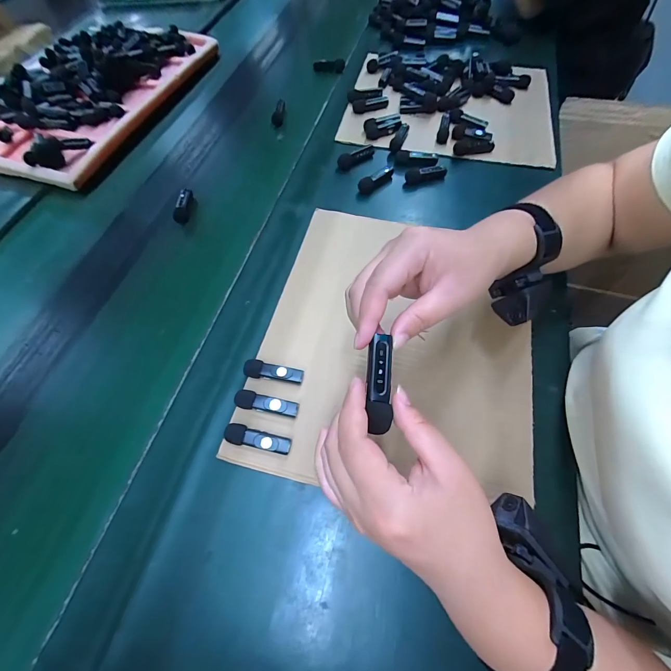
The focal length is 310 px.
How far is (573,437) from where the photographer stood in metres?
0.326

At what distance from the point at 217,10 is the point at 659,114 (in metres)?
1.148

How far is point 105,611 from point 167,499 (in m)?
0.090

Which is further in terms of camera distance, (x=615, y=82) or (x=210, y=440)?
(x=615, y=82)

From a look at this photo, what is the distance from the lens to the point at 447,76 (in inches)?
22.65

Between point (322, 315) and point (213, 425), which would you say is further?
point (322, 315)

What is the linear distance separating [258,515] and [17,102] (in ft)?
2.709

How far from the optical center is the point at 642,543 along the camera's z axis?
200 millimetres

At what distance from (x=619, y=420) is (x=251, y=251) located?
419 millimetres

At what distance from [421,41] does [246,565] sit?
924 millimetres

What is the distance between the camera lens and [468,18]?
0.659 m

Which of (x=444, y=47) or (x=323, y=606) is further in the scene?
(x=444, y=47)

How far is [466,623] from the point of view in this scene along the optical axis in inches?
7.23

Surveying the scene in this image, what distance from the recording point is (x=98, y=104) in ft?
1.896

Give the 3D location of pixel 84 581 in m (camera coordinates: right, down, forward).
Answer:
(-0.218, 0.214, 0.272)

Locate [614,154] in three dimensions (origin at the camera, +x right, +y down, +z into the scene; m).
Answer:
(0.567, -0.369, 0.637)

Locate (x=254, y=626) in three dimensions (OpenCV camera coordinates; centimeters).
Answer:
(-6.6, 23.6, 25.4)

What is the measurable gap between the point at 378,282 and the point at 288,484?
21.1 centimetres

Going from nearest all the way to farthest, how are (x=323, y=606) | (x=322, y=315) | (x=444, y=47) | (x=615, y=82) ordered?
(x=323, y=606), (x=322, y=315), (x=444, y=47), (x=615, y=82)

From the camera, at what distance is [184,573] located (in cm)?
27.0

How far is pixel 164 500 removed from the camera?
11.71 inches

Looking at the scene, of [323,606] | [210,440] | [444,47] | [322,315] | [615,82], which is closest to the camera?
[323,606]

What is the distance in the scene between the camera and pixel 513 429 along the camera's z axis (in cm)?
31.9
